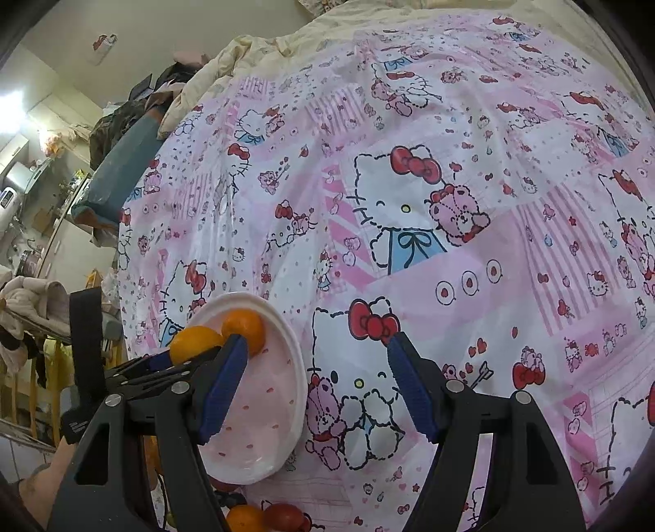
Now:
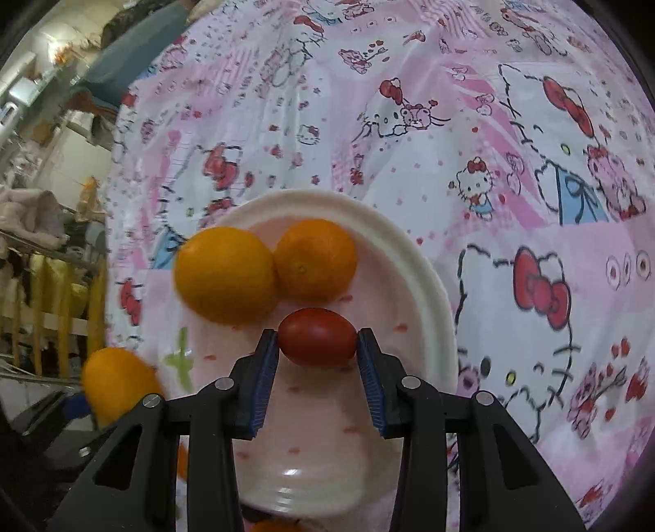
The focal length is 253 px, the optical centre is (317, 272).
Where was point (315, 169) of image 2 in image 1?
[243, 277]
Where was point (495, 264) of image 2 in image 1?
[332, 316]
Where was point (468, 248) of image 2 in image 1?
[316, 310]
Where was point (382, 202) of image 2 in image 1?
[279, 292]
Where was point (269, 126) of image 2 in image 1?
[220, 247]
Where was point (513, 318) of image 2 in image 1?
[352, 345]
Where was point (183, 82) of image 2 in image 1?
[163, 204]
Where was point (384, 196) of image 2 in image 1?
[280, 288]
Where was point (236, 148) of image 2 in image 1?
[203, 263]
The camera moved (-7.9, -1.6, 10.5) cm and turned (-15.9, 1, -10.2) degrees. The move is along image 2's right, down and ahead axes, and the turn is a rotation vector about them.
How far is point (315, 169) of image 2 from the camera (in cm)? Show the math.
Same point in image 1: (243, 277)
Lens distortion: too large to triangulate
Estimated depth ≈ 16.0 cm
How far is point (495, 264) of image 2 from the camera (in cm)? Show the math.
Same point in image 1: (332, 316)
Lens distortion: too large to triangulate
Estimated depth ≈ 10.2 cm
